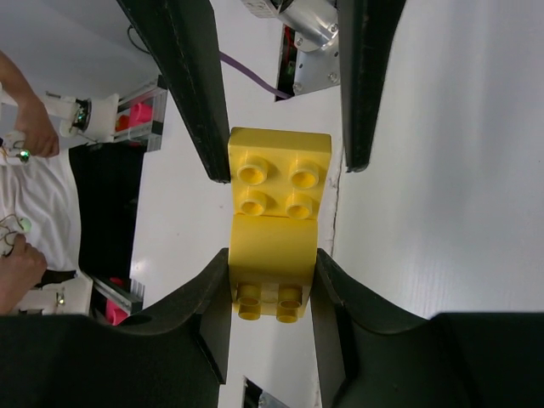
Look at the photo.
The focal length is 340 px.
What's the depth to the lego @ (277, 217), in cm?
12 cm
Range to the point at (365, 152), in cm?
10 cm
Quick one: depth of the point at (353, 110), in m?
0.09 m
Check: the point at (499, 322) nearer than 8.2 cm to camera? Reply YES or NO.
YES
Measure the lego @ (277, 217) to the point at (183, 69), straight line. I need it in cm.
6 cm
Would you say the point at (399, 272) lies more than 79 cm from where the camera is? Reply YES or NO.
NO
